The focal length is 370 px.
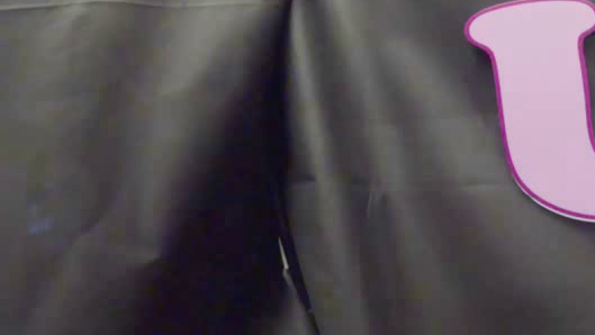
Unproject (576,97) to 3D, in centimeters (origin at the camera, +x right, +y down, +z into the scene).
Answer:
(28.1, -9.5, 29.9)

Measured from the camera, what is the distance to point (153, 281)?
0.29m

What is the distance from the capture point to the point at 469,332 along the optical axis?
0.37 m

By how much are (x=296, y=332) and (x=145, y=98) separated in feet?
1.14

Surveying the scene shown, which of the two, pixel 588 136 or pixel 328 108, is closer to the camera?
pixel 588 136

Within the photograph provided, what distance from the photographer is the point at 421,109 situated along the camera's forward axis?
0.42 metres

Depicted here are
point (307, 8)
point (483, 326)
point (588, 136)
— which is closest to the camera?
point (588, 136)

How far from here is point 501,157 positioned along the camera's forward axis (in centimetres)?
36.3

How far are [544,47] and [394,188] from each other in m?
0.26

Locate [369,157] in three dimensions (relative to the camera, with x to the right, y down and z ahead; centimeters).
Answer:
(8.6, -1.3, 44.0)

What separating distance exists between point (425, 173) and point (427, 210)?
2.00 inches

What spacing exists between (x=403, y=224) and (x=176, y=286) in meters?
0.27

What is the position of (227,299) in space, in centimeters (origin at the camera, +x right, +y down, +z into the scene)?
(-8.3, 15.0, 36.2)

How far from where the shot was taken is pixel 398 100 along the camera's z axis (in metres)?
0.43

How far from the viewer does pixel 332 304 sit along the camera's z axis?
426mm

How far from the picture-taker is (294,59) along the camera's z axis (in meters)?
0.44

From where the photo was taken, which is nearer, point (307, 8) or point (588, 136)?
point (588, 136)

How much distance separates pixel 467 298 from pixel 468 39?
0.36 m

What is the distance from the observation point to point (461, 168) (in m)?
0.39

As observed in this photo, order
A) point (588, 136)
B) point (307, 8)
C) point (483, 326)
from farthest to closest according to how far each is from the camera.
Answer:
point (307, 8)
point (483, 326)
point (588, 136)

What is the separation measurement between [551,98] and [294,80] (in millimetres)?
298

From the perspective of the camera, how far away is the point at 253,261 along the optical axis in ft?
1.32
